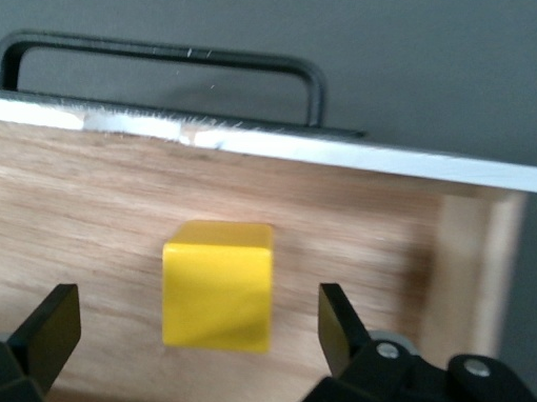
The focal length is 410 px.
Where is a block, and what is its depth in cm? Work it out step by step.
Position in the image: (218, 285)
Endpoints: (162, 284), (272, 288)
Size in the image = sqrt((272 - 162)^2 + (288 - 284)^2) = 110 px
True size ≈ 4.5 cm
Distance = focal length * true size / size in the image = 410 * 4.5 / 110 = 16.8 cm
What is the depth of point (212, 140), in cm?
16.2
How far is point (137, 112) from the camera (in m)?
0.187
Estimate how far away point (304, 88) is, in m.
0.330
